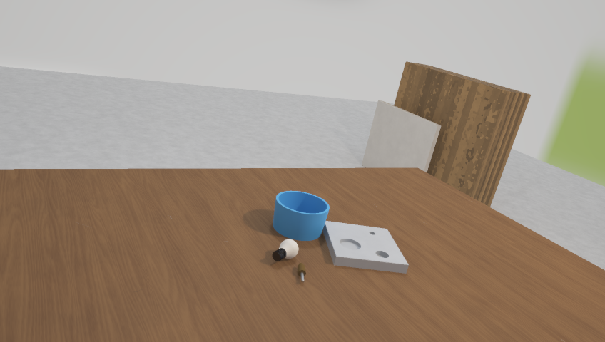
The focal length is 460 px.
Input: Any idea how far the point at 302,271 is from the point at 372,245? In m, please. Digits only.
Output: 0.14
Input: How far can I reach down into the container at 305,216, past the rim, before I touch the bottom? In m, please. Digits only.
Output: 0.04
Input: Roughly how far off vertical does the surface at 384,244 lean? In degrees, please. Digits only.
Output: 90
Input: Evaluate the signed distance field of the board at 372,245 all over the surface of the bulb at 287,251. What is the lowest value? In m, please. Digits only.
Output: 0.05
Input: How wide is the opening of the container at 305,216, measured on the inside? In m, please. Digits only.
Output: 0.07
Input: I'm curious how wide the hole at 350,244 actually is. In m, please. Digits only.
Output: 0.03
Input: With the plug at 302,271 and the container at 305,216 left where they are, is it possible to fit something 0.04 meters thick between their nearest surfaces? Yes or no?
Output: yes
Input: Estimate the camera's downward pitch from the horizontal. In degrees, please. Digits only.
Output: 19
